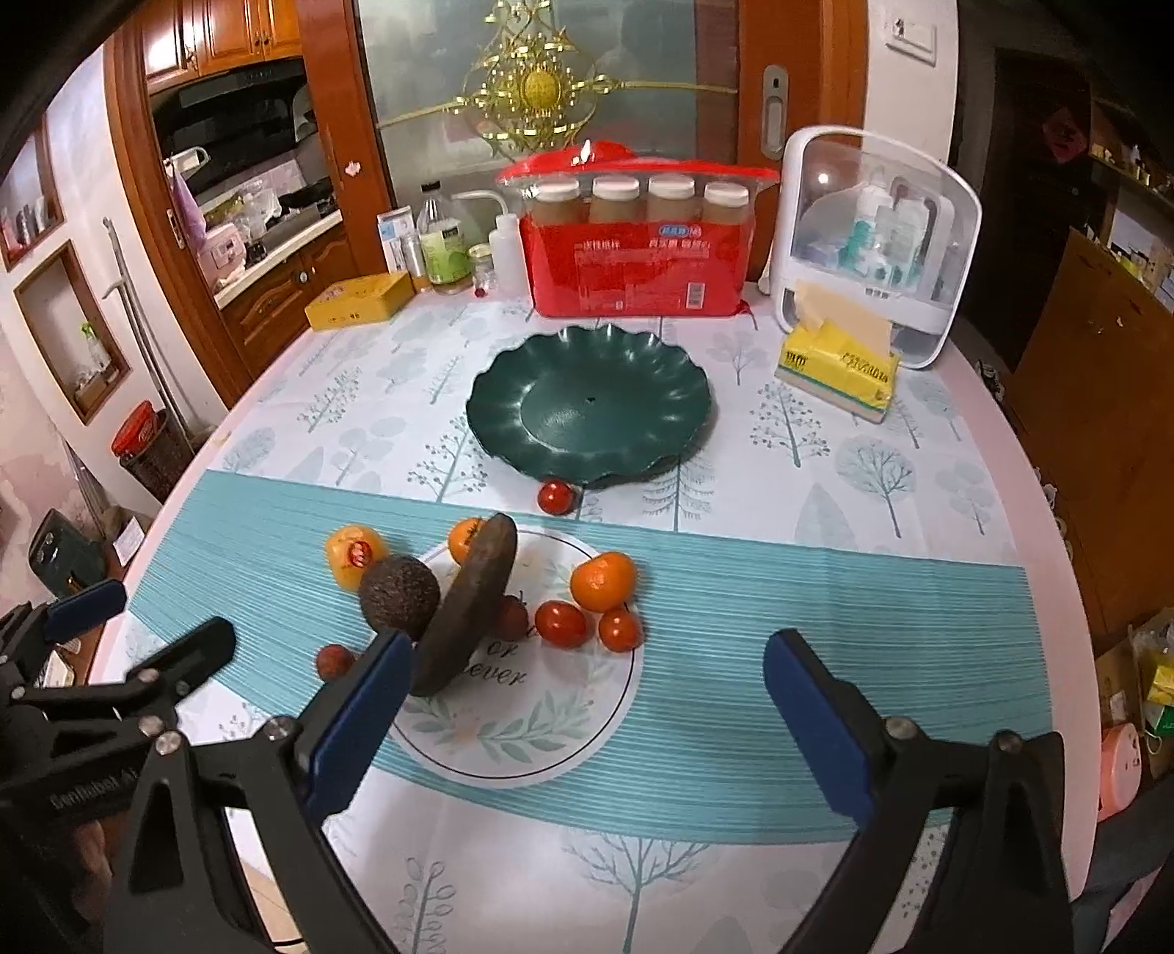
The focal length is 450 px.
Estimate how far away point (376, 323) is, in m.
0.628
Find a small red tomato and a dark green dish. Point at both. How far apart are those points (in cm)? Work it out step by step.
Small red tomato: pixel (560, 624), depth ≈ 28.6 cm
Dark green dish: pixel (580, 405), depth ≈ 44.5 cm
Gap in the image plane ≈ 17.8 cm
Depth gap = 44.5 − 28.6 = 15.9 cm
Straight-line distance = √(gap in the image plane² + depth gap²) = √(17.8² + 15.9²) = 23.9 cm
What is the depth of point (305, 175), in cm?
153.0
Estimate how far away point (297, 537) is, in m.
0.372
